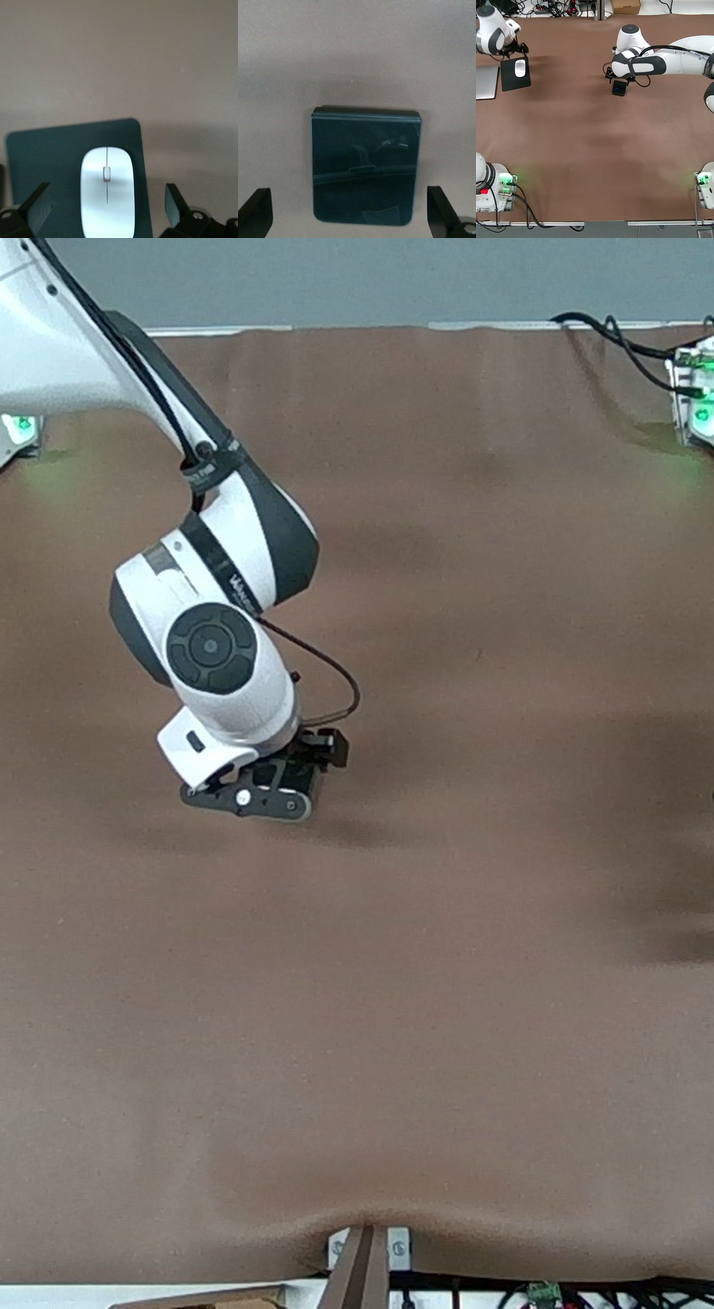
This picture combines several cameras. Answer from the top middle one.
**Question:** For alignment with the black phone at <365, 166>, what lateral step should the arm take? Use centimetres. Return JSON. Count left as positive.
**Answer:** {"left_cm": -1.0}

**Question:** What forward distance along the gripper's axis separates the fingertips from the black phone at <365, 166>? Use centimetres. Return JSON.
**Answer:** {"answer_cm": 1.3}

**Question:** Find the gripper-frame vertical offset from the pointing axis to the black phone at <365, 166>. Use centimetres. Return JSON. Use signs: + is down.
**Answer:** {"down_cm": -1.1}

